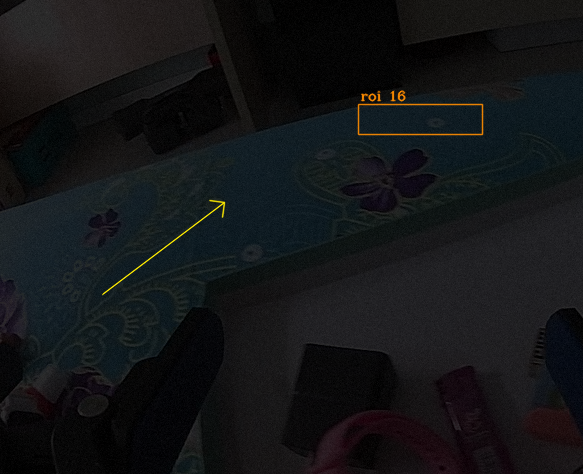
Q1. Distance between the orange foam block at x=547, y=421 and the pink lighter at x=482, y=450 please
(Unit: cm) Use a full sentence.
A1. The straight-line distance between the orange foam block at x=547, y=421 and the pink lighter at x=482, y=450 is 3.0 centimetres.

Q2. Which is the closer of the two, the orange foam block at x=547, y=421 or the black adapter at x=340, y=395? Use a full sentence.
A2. In the depth comparison of the orange foam block at x=547, y=421 and the black adapter at x=340, y=395, the closer one is the orange foam block.

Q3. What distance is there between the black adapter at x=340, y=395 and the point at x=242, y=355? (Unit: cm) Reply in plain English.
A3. Straight-line distance, the black adapter at x=340, y=395 to the point at x=242, y=355: 8.2 centimetres.

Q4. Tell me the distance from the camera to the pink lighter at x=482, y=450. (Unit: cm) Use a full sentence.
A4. The range from the camera to the pink lighter at x=482, y=450 is 16.2 centimetres.

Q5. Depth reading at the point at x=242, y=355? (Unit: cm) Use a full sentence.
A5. The estimated depth of the point at x=242, y=355 from the camera is 25.2 centimetres.

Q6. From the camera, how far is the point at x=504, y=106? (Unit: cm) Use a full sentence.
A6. The point at x=504, y=106 lies at roughly 32.3 centimetres from the camera.

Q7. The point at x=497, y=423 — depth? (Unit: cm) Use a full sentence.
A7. Relative to the camera, the point at x=497, y=423 sits at a depth of 17.7 centimetres.

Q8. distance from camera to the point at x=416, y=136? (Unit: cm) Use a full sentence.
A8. From where the picture was taken, the point at x=416, y=136 is about 33.2 centimetres away.

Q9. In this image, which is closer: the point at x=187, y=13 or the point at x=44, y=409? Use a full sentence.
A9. Of the point at x=44, y=409 and the point at x=187, y=13, the one nearer the lens is the point at x=44, y=409.

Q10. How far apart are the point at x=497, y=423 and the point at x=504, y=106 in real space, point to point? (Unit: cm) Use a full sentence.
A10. The Euclidean distance from the point at x=497, y=423 to the point at x=504, y=106 measures 25.7 centimetres.

